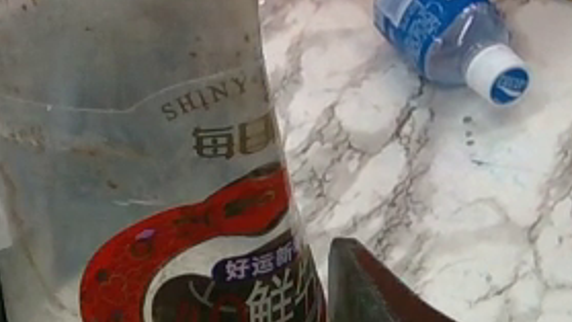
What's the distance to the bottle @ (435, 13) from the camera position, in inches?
19.1 inches, roughly.
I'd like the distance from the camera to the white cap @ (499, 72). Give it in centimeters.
45.4 centimeters.
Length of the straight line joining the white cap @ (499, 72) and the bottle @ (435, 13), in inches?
They're about 2.3 inches apart.
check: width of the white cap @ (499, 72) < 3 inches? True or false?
true
